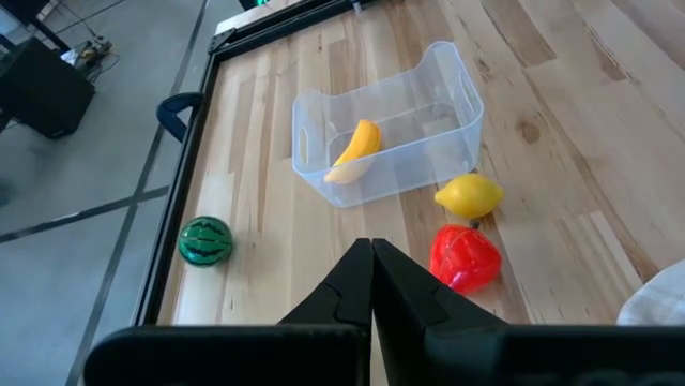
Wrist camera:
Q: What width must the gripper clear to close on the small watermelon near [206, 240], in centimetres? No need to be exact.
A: I'd say 6 cm.
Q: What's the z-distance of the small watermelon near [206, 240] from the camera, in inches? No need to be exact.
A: Looks like 16 in.
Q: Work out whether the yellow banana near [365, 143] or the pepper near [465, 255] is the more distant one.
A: The yellow banana, it's more distant.
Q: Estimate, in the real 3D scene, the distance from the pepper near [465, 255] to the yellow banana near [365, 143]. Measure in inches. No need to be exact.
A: 7 in or so.
